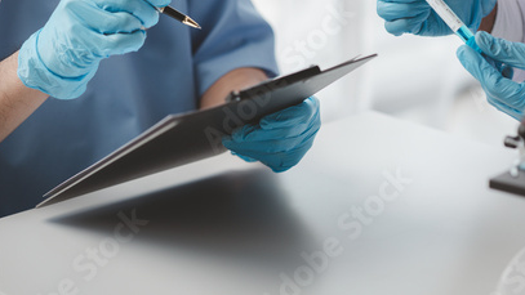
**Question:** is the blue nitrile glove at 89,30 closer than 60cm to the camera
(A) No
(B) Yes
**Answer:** (A)

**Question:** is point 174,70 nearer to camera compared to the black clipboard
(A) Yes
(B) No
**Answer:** (B)

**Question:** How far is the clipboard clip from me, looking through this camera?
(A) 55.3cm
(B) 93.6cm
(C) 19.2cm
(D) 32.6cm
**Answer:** (B)

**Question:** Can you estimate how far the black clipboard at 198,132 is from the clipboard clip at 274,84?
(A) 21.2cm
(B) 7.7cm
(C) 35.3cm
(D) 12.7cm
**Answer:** (B)

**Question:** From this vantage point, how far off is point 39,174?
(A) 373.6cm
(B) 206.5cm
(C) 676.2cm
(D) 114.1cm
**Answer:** (D)

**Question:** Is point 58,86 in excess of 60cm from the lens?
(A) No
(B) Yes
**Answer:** (B)

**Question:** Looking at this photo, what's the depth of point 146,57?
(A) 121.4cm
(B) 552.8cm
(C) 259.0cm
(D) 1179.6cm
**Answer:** (A)

